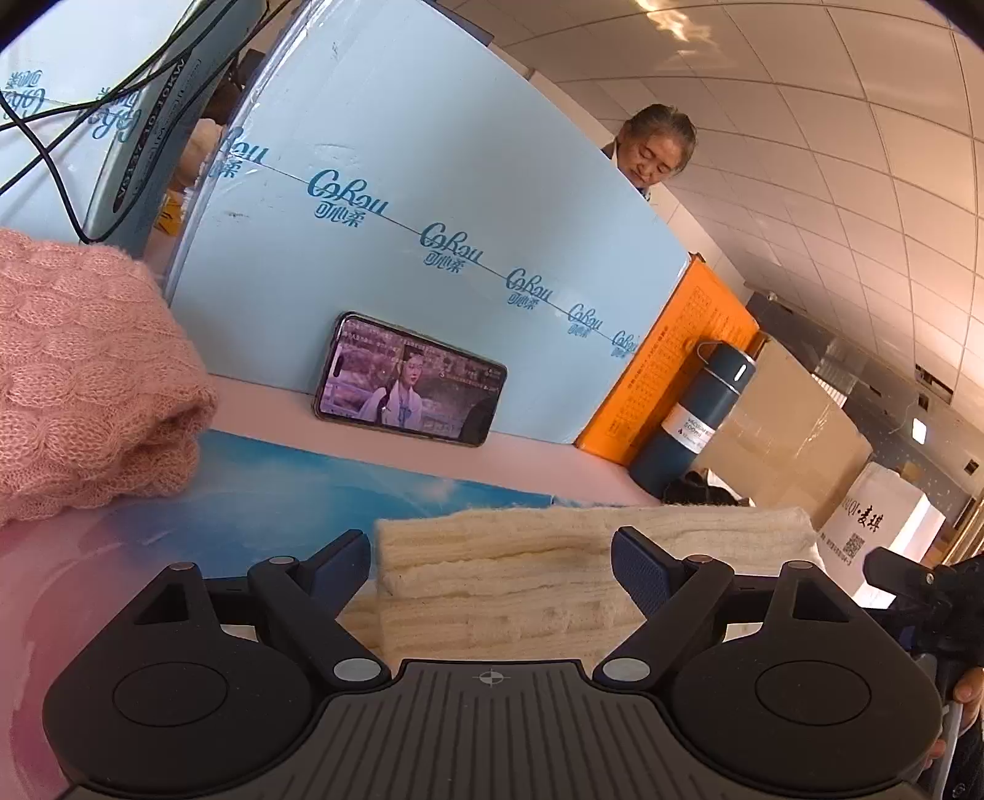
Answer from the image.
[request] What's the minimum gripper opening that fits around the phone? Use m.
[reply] Best guess: 0.073 m.
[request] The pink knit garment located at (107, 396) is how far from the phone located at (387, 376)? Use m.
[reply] Approximately 0.217 m.
